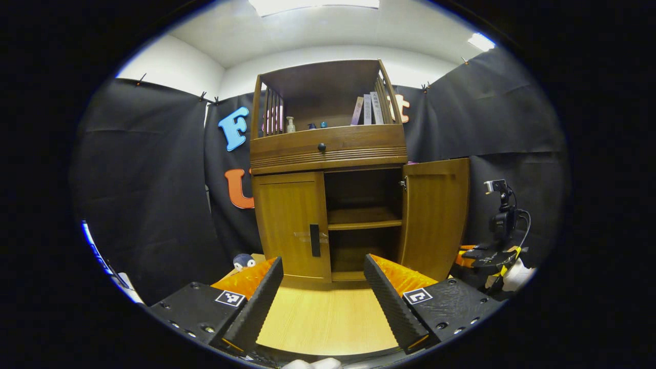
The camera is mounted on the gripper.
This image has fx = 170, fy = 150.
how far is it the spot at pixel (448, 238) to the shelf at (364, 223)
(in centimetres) 29.6
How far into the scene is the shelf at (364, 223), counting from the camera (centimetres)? 53.4
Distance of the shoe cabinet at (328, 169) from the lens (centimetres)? 50.9
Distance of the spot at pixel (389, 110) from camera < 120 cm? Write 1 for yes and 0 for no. 1
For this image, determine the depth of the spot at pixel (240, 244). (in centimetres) 100.8
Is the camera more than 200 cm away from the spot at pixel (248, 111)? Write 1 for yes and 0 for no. 0
